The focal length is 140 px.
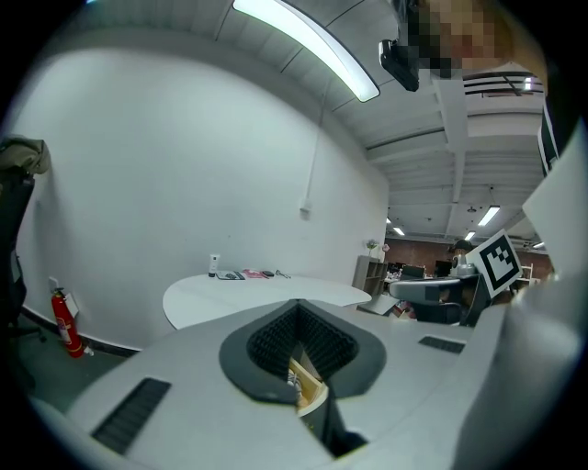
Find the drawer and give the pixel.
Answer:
(310,387)

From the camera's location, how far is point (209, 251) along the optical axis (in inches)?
28.22

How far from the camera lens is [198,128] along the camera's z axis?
1.992 feet

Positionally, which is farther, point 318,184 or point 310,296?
point 318,184

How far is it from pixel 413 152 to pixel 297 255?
1.847 metres

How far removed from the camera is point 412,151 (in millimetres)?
1216

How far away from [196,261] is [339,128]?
1831mm

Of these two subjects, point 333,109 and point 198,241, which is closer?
point 198,241

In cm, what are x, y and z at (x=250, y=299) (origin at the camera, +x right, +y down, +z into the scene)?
(-17.6, 27.0, 51.8)

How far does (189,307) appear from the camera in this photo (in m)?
0.333

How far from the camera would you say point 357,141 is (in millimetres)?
1544

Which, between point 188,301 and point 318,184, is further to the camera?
point 318,184

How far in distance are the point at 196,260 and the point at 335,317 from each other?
0.826m

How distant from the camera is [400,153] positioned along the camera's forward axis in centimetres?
134.9

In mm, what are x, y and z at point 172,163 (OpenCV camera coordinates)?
(-654, -375, 558)

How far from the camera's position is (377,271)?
1.718 meters

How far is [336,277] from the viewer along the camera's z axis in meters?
1.378

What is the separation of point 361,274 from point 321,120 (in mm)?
1760
